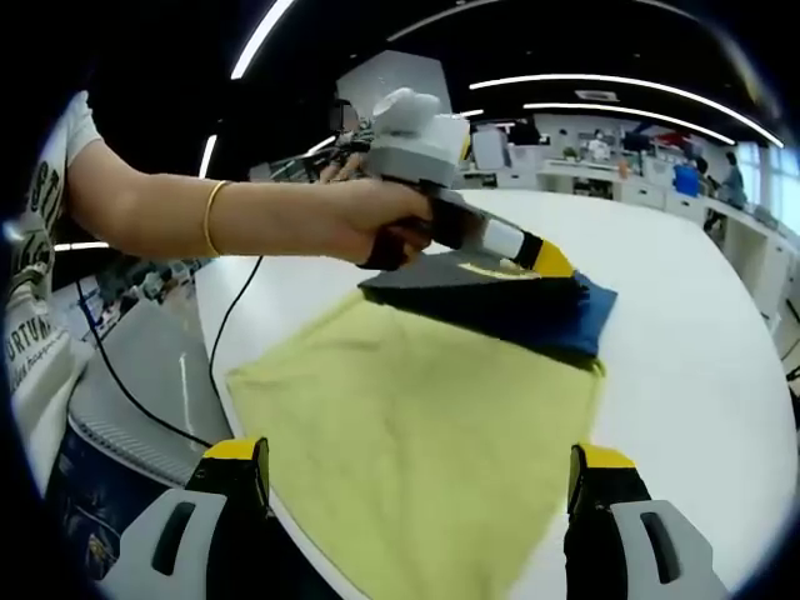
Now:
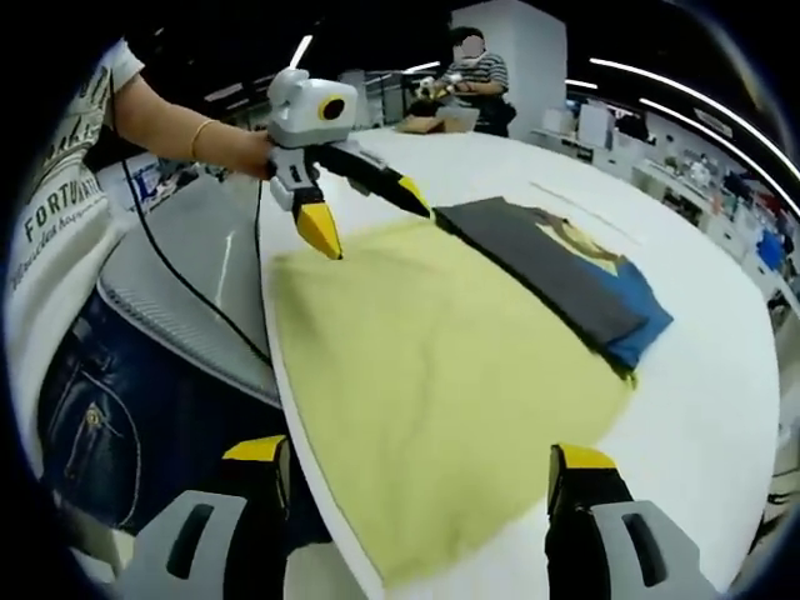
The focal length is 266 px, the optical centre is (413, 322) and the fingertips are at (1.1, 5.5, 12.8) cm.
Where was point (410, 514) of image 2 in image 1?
[430, 575]
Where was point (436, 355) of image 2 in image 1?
[402, 421]
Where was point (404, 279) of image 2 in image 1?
[351, 361]
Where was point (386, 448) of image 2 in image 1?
[383, 522]
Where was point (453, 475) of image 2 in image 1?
[457, 526]
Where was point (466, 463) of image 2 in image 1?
[465, 510]
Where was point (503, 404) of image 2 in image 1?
[479, 442]
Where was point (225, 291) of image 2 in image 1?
[192, 416]
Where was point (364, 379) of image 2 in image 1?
[342, 467]
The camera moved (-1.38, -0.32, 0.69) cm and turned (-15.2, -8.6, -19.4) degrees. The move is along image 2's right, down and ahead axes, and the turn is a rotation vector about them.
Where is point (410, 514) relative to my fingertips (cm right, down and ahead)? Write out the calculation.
In image 1: (430, 575)
Lens distortion: too large to triangulate
Depth: about 12.7 cm
Right of the camera: about -0.1 cm
Down from the camera: about 11.3 cm
Offset = (right, down, depth) - fingertips = (-0.1, 11.3, 12.7) - (1.1, 5.5, 12.8) = (-1.2, 5.8, -0.1) cm
Would the fingertips close on that exact spot? no
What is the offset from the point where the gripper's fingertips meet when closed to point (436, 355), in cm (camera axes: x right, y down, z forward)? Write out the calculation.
In image 1: (402, 421)
Lens distortion: too large to triangulate
Depth: about 20.7 cm
Right of the camera = (x - centre x) * depth / focal length = (436 - 413) * 20.7 / 266 = 1.8 cm
Down from the camera = (y - centre y) * depth / focal length = (355 - 322) * 20.7 / 266 = 2.6 cm
Offset = (right, down, depth) - fingertips = (1.8, 2.6, 20.7) - (1.1, 5.5, 12.8) = (0.7, -2.9, 7.9) cm
Would the fingertips close on that exact spot? no
